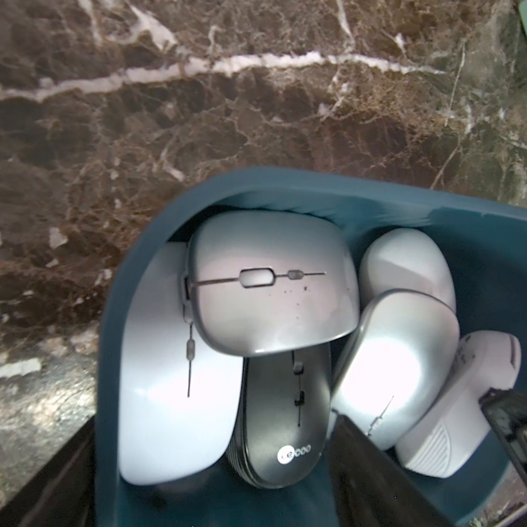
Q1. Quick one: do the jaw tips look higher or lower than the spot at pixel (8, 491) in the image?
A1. Higher

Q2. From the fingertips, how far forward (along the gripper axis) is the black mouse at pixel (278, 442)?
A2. About 0.9 inches

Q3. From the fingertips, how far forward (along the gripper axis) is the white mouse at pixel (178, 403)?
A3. About 0.6 inches

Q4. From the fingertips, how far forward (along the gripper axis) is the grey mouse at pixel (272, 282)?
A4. About 1.4 inches

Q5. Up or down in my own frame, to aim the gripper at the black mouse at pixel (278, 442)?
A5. Down

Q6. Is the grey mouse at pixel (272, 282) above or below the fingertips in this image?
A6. Above

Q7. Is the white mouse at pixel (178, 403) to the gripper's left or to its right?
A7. Left

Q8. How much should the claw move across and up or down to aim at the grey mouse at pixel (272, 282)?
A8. Right: 0.8 inches / up: 1.2 inches

